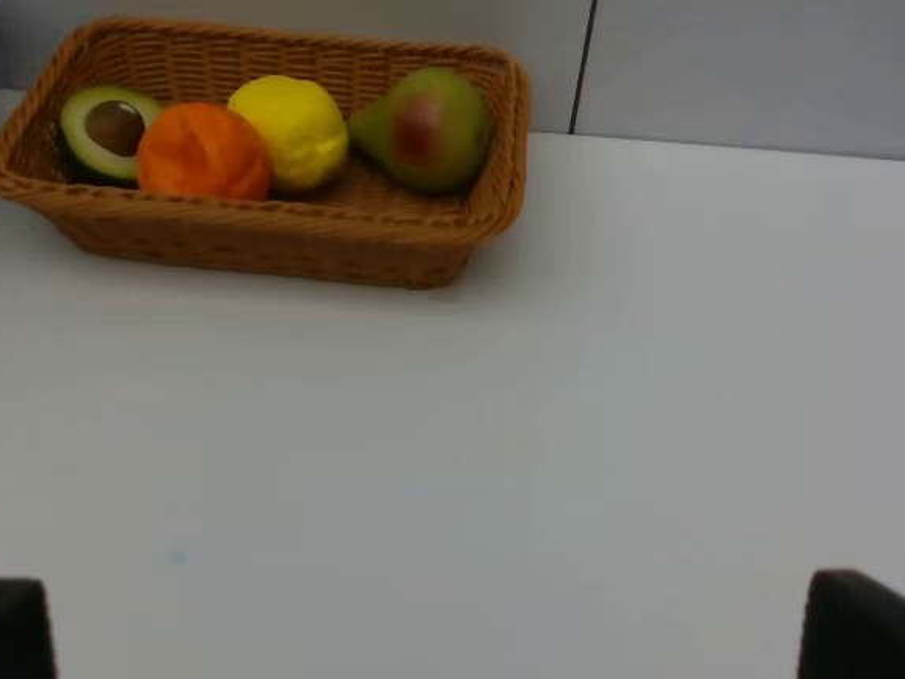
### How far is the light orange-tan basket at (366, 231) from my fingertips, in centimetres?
around 36.8 cm

